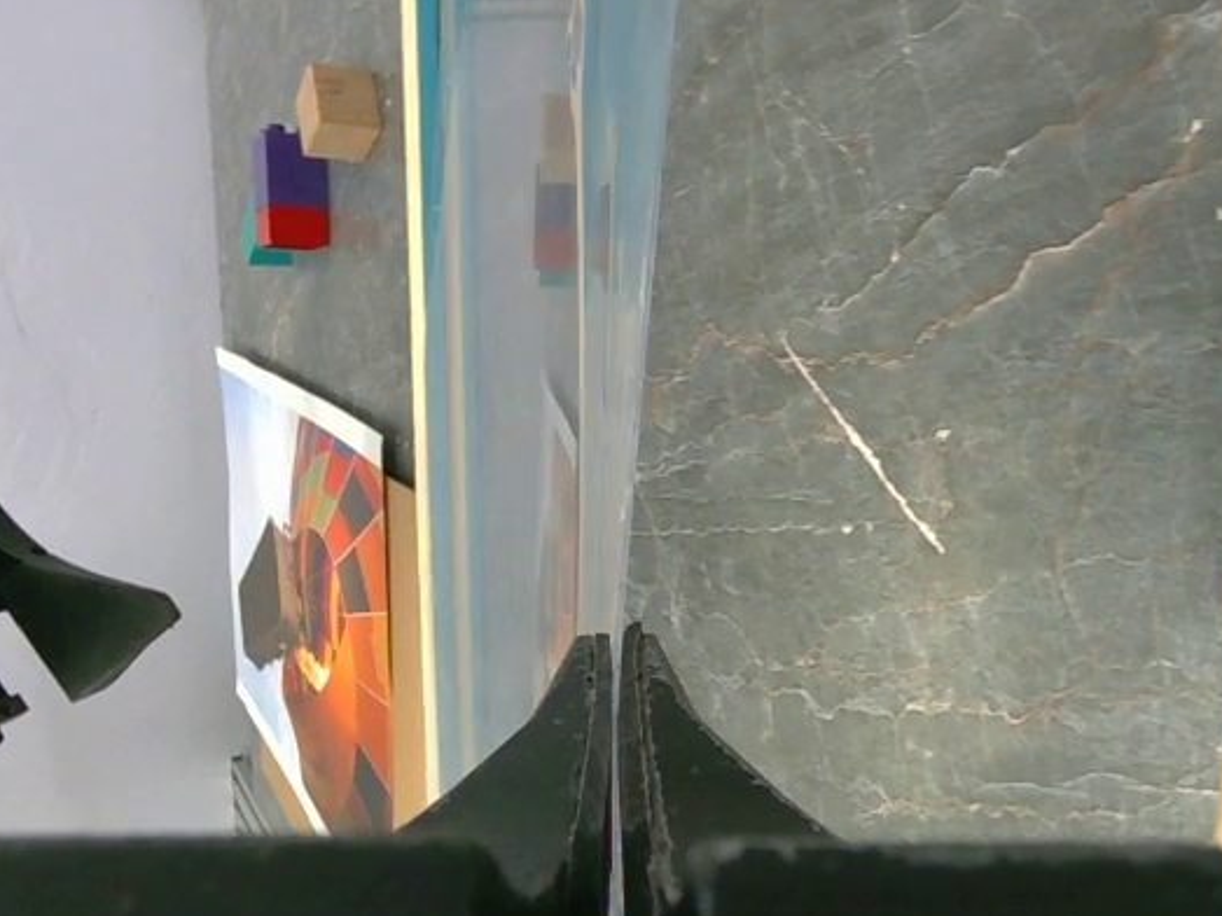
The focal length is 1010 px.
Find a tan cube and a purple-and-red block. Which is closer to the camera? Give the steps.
Tan cube: pixel (339, 87), depth ~ 45.6 cm
Purple-and-red block: pixel (279, 220), depth ~ 53.6 cm
Compare the depths: 45.6 < 53.6
Closer to the camera: tan cube
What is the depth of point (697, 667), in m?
0.286
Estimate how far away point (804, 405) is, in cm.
23.8
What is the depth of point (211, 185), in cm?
86.8
